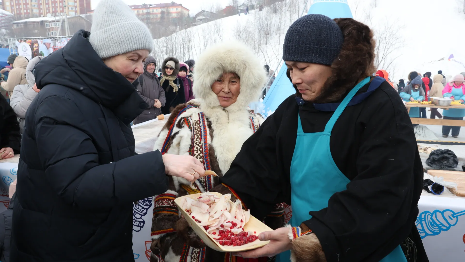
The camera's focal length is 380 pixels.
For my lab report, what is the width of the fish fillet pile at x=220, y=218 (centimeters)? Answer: approx. 15.4 cm
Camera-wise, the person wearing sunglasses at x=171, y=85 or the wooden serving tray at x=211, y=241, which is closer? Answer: the wooden serving tray
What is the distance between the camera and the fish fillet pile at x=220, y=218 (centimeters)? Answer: approx. 130.6 cm
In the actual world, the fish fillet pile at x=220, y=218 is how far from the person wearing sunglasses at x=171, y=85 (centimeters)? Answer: approx. 380.9 cm
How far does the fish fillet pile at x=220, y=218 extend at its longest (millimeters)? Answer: approx. 285 mm
